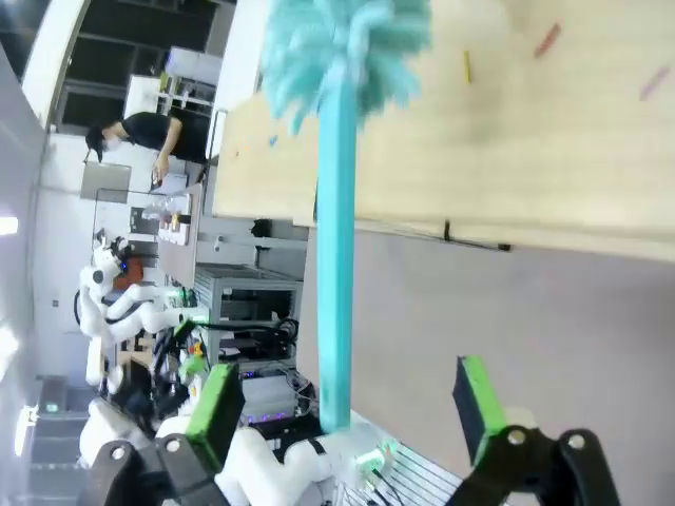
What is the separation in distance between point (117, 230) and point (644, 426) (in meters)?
6.65

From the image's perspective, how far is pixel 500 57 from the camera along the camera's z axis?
22.0cm

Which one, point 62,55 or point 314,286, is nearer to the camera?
point 314,286

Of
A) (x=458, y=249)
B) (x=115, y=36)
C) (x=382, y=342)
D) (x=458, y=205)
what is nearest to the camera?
(x=458, y=205)

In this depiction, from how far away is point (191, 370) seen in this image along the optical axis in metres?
0.49

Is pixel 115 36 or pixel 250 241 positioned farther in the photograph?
pixel 115 36

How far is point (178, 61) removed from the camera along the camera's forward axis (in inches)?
170.17

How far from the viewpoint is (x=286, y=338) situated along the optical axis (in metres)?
2.49

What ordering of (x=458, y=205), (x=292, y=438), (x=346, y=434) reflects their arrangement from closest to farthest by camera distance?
(x=458, y=205) → (x=346, y=434) → (x=292, y=438)

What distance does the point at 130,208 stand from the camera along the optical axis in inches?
222.26

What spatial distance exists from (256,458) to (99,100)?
21.498 ft

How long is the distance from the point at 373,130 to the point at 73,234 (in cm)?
652.1

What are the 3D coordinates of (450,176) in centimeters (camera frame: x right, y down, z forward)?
(7.5, -5.7, 25.4)

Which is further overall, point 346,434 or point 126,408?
point 346,434

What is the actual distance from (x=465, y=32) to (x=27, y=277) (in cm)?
661.6

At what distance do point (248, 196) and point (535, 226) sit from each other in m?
0.42

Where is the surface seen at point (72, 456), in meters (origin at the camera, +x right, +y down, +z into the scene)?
(-3.290, 2.404, 3.363)

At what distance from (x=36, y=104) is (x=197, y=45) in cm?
306.1

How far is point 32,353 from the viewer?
4.67 meters

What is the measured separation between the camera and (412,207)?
0.28 m

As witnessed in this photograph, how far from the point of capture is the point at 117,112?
5.33m

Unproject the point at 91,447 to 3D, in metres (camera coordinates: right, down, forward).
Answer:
(-0.417, 0.312, 0.482)

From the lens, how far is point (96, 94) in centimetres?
503.5
